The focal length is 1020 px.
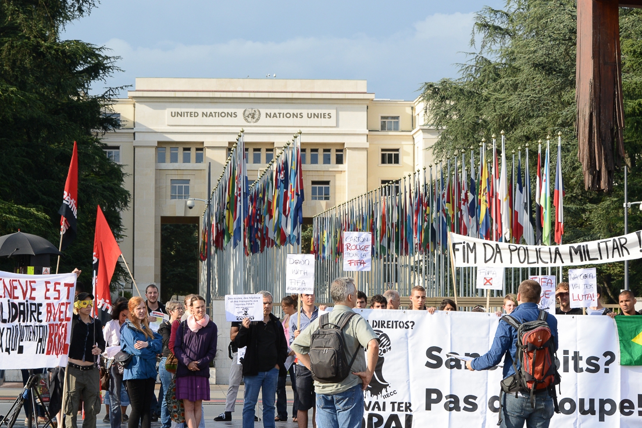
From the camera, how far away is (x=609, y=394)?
39.7 ft

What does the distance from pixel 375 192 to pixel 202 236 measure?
17.0 metres

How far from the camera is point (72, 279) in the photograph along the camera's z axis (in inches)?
427

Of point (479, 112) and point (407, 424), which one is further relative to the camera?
point (479, 112)

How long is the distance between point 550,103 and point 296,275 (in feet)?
88.0

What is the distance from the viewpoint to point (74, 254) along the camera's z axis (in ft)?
135

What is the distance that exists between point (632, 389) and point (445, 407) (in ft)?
7.32

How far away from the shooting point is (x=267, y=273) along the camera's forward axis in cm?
2868

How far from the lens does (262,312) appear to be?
13.3 metres

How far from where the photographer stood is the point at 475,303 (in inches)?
924

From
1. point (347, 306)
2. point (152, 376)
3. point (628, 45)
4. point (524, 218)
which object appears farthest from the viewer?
point (628, 45)

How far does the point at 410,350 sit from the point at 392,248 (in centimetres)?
1490

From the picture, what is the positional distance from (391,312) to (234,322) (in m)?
2.61

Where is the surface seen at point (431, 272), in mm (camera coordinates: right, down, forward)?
(2732, 1443, 25382)

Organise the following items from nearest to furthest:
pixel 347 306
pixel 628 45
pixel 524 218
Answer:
1. pixel 347 306
2. pixel 524 218
3. pixel 628 45

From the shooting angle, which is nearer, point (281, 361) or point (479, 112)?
point (281, 361)

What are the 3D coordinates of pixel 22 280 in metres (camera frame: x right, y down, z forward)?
(-3.19, 0.71, 10.84)

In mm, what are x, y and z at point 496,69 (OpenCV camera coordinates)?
(7518, -6210, 44023)

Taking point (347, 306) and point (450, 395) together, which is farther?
point (450, 395)

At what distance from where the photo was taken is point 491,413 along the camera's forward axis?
12.0 m

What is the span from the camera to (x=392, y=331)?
12.1 metres

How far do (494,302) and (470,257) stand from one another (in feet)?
34.9

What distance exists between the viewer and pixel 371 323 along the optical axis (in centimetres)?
1209
